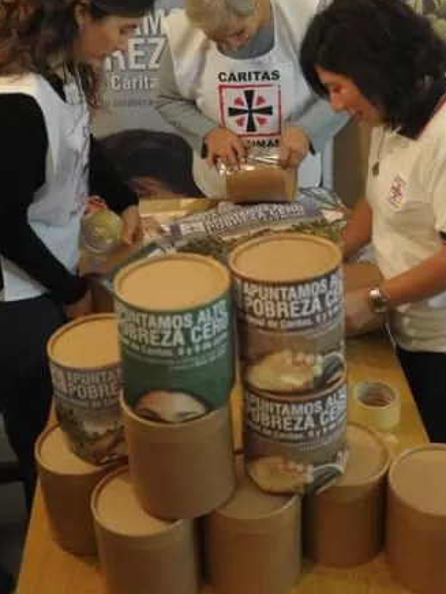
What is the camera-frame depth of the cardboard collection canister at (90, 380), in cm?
128.0
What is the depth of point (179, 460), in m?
1.167
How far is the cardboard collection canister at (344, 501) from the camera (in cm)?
128.7
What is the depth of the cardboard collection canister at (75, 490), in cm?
131.9
